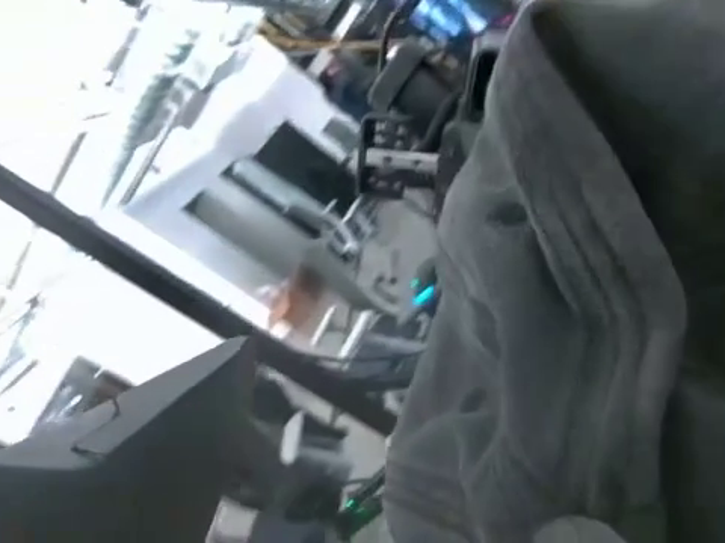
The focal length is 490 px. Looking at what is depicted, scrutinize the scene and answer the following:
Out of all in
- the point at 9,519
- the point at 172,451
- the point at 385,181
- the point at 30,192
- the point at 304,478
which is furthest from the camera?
the point at 304,478

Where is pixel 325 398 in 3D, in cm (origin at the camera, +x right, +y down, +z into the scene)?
(-5.6, 19.6, 75.5)

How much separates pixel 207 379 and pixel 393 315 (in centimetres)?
218.1

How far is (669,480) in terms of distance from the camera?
80 mm

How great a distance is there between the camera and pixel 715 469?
71 mm

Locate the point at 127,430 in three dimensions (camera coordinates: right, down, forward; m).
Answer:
(-0.030, 0.020, 0.064)

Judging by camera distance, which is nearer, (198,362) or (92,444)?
(92,444)

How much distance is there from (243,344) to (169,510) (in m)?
0.04

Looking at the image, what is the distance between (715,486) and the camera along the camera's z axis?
71 millimetres

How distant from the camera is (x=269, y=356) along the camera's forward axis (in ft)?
2.39

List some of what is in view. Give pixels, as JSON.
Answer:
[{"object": "grey cloth", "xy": [552, 347]}]

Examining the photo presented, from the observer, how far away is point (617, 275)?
8.8cm

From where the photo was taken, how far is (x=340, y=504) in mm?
916

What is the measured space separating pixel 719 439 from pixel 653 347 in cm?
1.8

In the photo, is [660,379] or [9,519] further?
[660,379]

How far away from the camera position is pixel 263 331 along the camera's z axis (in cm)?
72.3

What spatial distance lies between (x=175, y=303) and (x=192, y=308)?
23 millimetres

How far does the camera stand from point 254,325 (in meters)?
0.72
